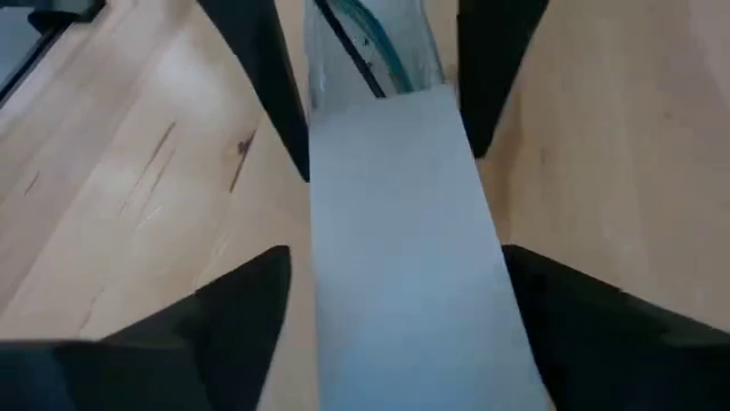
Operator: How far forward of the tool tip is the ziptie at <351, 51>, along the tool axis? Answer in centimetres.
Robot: 3.8
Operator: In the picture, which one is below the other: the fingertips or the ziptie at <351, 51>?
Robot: the fingertips
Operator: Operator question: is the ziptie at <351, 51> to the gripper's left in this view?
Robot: yes
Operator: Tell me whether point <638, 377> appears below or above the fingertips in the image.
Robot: below
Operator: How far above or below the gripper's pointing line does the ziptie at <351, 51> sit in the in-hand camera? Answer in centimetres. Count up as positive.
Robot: +6.0
